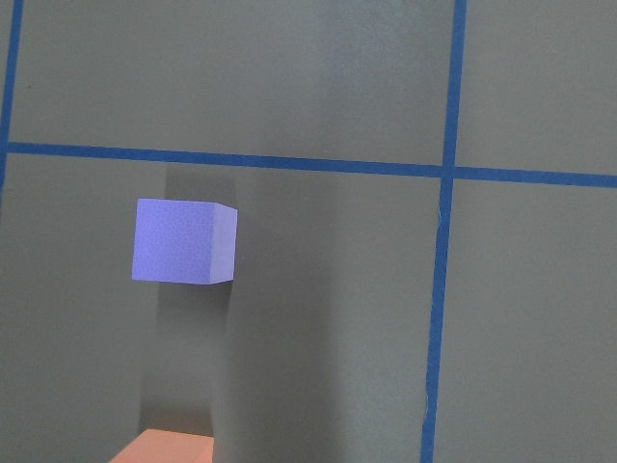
the purple block at (185,238) width - 7.8 cm.
the purple block at (185,238) observed depth - 32.6 cm.
